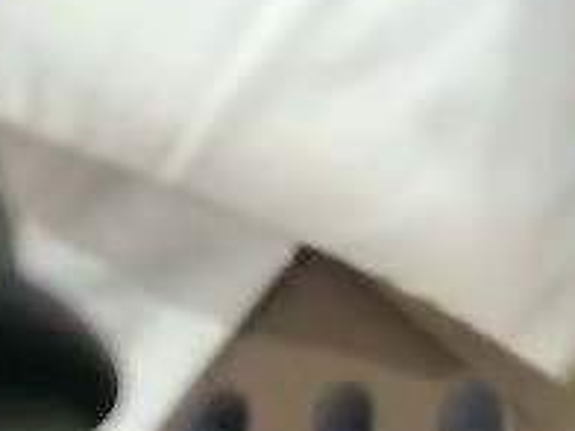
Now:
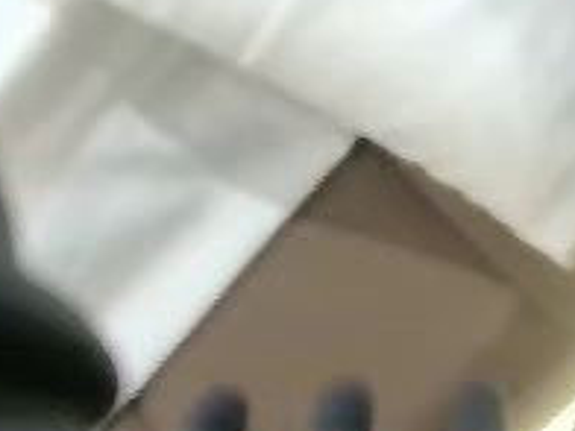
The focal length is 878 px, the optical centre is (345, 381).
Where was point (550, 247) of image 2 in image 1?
[541, 356]
